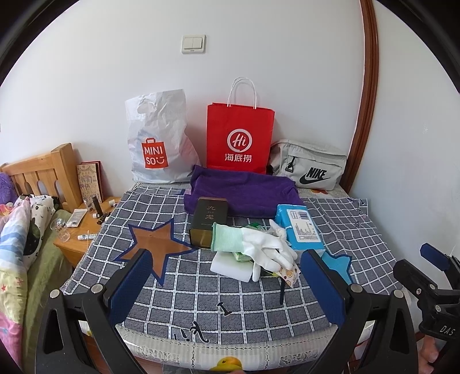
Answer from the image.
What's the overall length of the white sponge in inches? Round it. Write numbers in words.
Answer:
Three inches
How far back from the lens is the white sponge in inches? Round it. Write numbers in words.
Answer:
Thirteen inches
